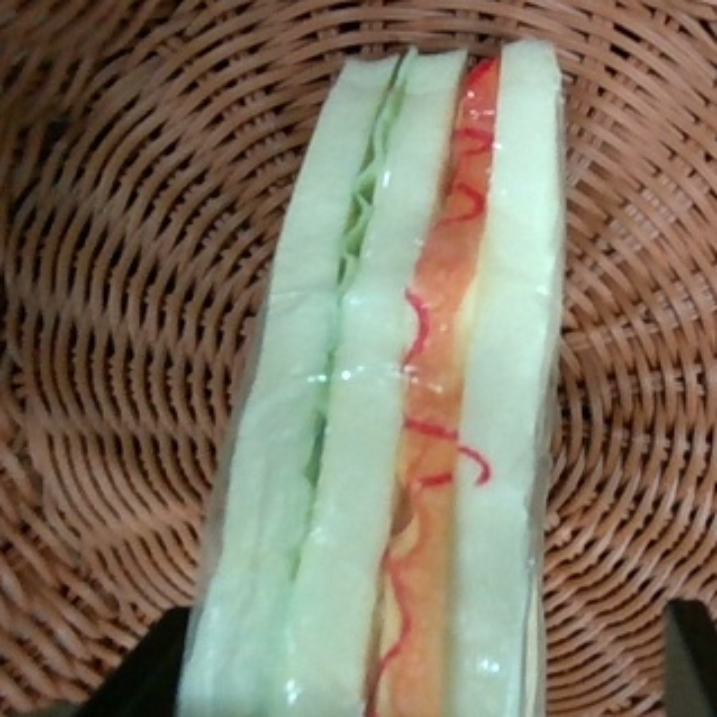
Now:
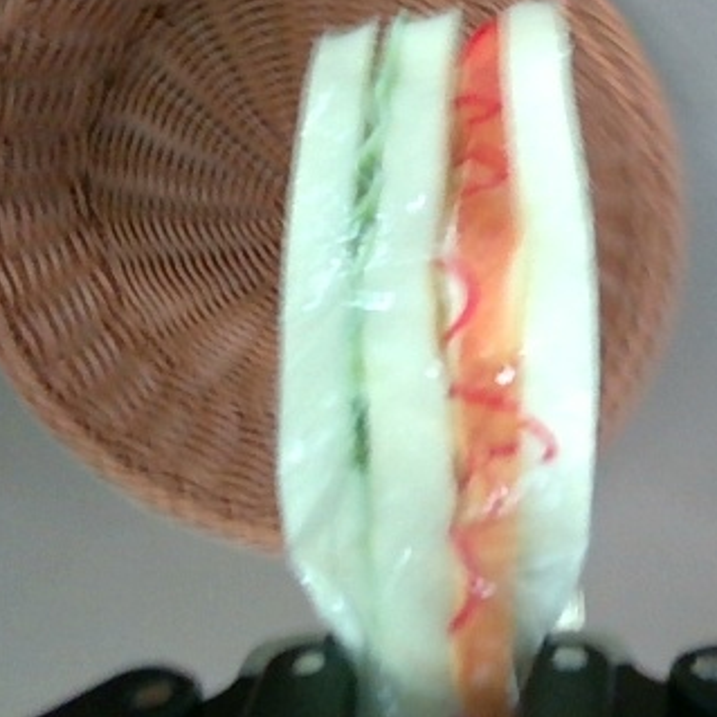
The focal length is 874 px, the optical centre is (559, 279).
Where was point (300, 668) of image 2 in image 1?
on the gripper
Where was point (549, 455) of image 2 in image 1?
moved
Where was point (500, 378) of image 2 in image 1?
moved
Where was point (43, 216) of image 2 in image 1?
out of view
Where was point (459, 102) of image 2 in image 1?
moved
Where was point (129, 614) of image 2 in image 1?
out of view
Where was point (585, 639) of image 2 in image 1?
on the gripper
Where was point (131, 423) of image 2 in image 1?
out of view
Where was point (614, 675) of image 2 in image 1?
on the gripper
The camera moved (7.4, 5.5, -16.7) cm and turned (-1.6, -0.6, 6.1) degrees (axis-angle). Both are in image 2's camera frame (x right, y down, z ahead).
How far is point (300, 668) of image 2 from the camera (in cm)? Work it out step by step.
In image 1: it moves with the camera, so can't triangulate
Depth by eye ~ 10.8 cm
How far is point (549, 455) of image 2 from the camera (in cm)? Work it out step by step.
In image 1: it moved, so can't triangulate
Depth by eye ~ 12.3 cm
